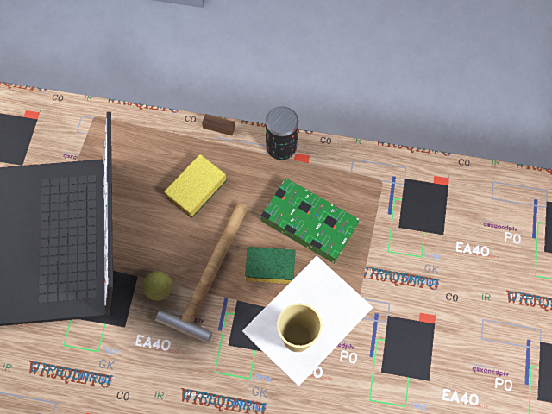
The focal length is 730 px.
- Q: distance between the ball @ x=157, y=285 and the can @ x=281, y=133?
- A straight line from the ball @ x=157, y=285 to the can @ x=281, y=133 would be 0.38 metres long.
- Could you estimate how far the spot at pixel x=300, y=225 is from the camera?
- The depth of the spot at pixel x=300, y=225 is 1.46 metres.
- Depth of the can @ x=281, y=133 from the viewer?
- The camera depth at the can @ x=281, y=133 is 1.44 metres.
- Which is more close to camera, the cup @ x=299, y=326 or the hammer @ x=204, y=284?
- Of the cup @ x=299, y=326 and the hammer @ x=204, y=284, nearest the camera position is the cup.
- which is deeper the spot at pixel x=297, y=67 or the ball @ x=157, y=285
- Looking at the spot at pixel x=297, y=67 and the ball @ x=157, y=285, the one further back is the spot at pixel x=297, y=67.
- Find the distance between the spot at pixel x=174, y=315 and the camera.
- From where the picture was taken, the spot at pixel x=174, y=315 is about 1.41 metres away.
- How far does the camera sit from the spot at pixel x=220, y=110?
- The distance between the lens and the spot at pixel x=220, y=110 is 2.39 metres.
